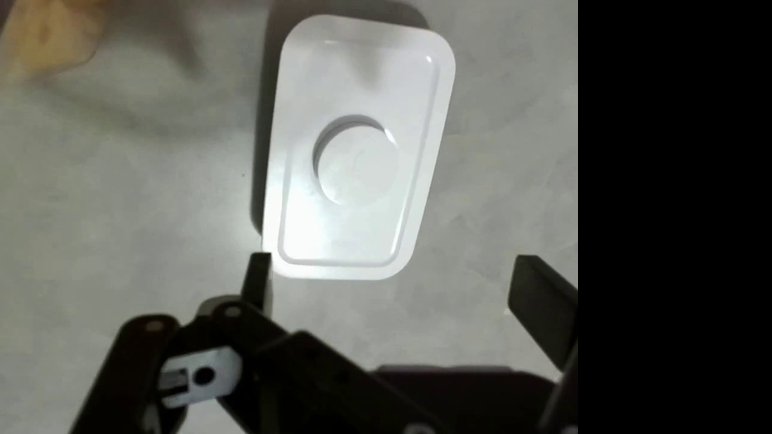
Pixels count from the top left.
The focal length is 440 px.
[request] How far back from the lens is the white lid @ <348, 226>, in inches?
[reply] Approximately 11.5 inches.
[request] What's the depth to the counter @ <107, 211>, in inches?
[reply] Approximately 11.7 inches.
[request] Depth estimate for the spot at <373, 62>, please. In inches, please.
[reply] Approximately 10.1 inches.
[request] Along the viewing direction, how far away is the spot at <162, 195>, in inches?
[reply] Approximately 11.7 inches.
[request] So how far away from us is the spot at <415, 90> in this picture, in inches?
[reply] Approximately 10.4 inches.
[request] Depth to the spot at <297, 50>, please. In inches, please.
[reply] Approximately 9.7 inches.
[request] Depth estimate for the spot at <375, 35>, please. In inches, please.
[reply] Approximately 9.8 inches.
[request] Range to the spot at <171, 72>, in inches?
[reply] Approximately 10.6 inches.
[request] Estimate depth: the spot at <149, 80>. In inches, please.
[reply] Approximately 10.6 inches.
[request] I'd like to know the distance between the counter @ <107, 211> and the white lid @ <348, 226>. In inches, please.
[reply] Approximately 6.2 inches.
